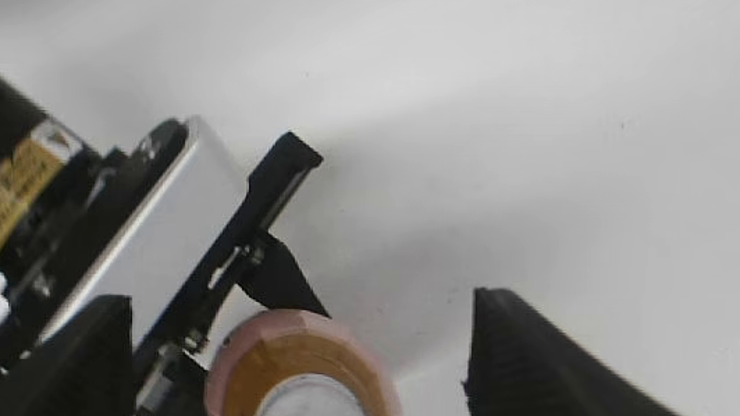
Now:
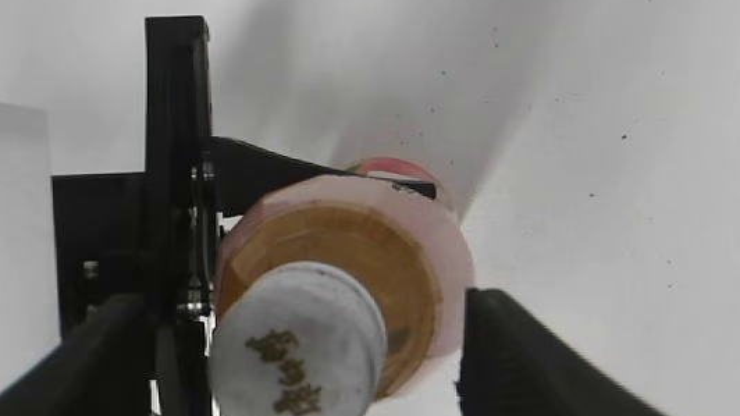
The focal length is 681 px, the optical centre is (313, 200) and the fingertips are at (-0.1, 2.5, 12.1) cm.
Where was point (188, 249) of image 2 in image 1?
[202, 301]
